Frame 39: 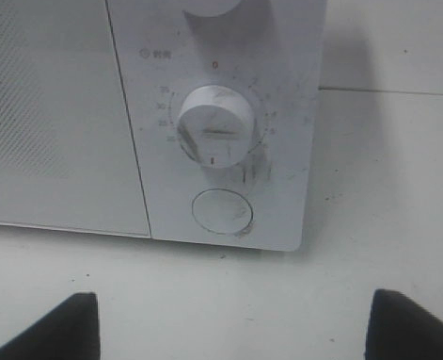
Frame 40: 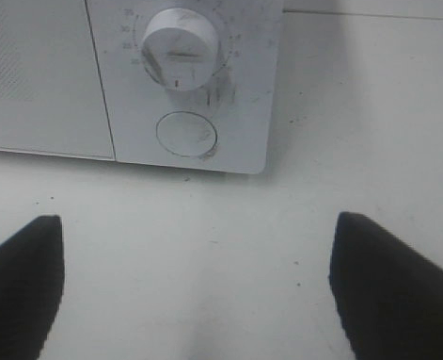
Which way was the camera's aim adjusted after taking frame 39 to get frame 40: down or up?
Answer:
down
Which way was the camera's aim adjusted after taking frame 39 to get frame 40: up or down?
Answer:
down
